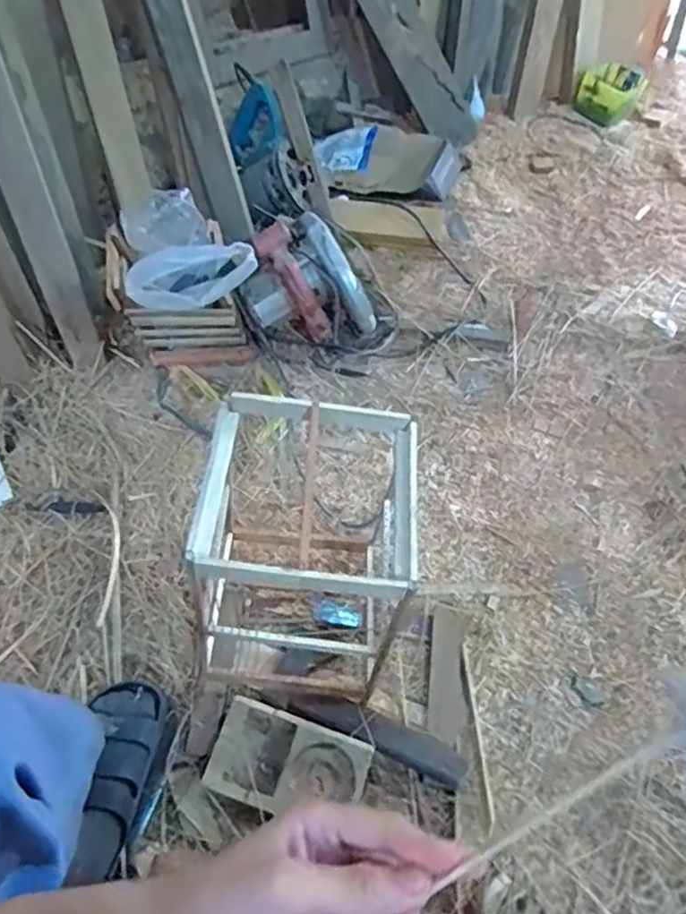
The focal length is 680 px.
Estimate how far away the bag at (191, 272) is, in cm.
110.1
